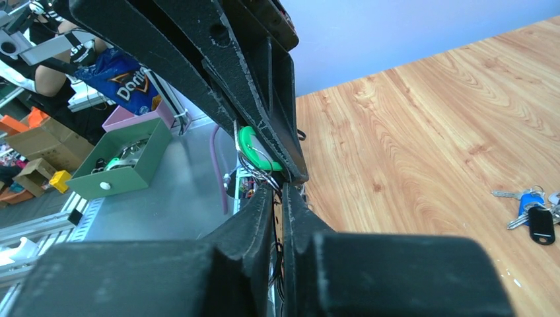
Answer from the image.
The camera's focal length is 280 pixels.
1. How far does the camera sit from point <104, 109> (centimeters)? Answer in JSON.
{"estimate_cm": 127.8}
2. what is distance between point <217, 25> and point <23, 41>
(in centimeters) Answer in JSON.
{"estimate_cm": 76.7}
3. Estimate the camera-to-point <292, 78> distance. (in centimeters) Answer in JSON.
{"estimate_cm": 16.9}
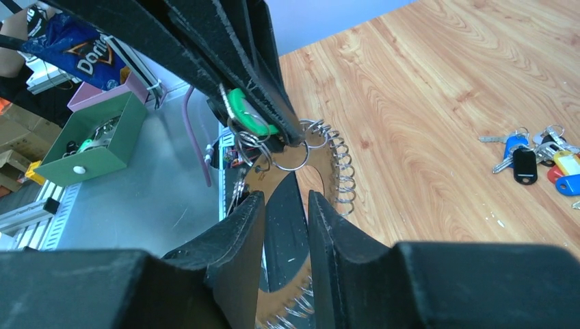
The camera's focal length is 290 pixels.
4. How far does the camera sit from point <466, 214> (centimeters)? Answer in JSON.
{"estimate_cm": 34.0}
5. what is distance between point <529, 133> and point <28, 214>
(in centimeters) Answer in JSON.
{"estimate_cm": 88.0}
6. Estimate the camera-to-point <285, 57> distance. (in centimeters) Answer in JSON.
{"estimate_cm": 68.1}
